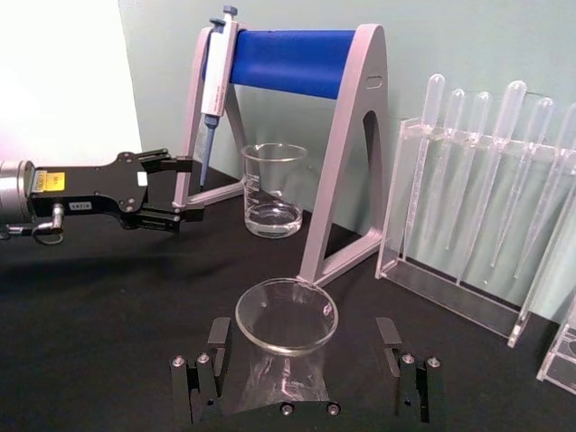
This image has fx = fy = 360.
Query: Depth check: which is nearer the camera, pixel (331,233) or pixel (542,111)? Tell me briefly.
Result: Should be pixel (542,111).
Query: Which of these is closer to the viewer: pixel (529,40) or pixel (23,260)? Answer in a sentence.
Result: It looks like pixel (529,40) is nearer.
Query: distance from pixel (364,174) to pixel (542,111), in inches? Tell me briefly.
Result: About 9.2 inches apart.
Query: Which one is deeper in the image, pixel (203,55) or pixel (221,331)? Tell me briefly.
Result: Probably pixel (203,55).
Query: Can you measure pixel (331,233) to pixel (23,260), in inches? Tell me briefly.
Result: Around 16.0 inches.
